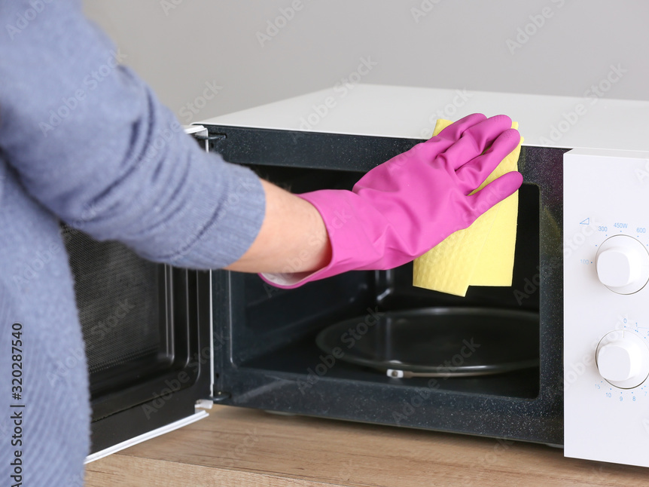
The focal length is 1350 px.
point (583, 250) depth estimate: 109 cm
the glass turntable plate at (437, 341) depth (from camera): 136 cm
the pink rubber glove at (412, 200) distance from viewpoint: 107 cm
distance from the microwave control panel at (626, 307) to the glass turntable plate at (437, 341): 31 cm
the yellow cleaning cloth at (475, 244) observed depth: 112 cm
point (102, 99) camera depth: 82 cm
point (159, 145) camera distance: 84 cm
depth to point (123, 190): 84 cm
